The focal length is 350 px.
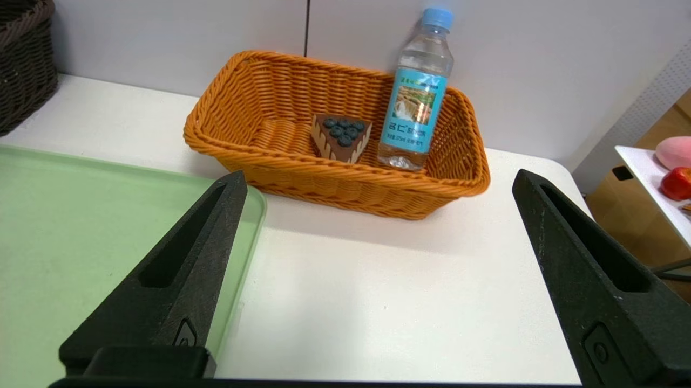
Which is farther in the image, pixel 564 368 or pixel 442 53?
pixel 442 53

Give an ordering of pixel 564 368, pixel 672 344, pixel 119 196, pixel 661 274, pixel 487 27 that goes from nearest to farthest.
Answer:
pixel 672 344 → pixel 564 368 → pixel 119 196 → pixel 487 27 → pixel 661 274

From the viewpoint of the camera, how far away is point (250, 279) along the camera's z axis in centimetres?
31.9

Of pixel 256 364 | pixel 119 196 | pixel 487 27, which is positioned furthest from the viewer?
pixel 487 27

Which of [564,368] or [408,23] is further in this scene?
[408,23]

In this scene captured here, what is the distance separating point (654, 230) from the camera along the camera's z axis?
162.4 centimetres

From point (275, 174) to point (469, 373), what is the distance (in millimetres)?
249

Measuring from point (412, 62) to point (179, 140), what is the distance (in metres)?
0.29

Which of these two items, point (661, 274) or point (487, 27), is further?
point (661, 274)

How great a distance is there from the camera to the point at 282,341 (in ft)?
0.94

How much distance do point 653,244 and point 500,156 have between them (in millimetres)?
1587

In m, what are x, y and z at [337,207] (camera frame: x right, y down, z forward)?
(-0.013, 0.010, 0.391)

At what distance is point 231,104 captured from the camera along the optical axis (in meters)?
0.40

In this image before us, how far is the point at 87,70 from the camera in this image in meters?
0.49

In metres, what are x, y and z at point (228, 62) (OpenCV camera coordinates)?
(-0.139, -0.157, 0.402)

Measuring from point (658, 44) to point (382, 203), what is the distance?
369mm

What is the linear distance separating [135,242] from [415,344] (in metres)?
0.27

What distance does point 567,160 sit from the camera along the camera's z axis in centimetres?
52.8

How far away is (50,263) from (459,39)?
465mm

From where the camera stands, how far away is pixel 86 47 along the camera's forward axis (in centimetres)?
46.0

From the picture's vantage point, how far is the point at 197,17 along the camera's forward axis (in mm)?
415

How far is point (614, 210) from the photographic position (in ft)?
5.49

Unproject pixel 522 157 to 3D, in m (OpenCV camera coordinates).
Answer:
(0.255, -0.061, 0.515)
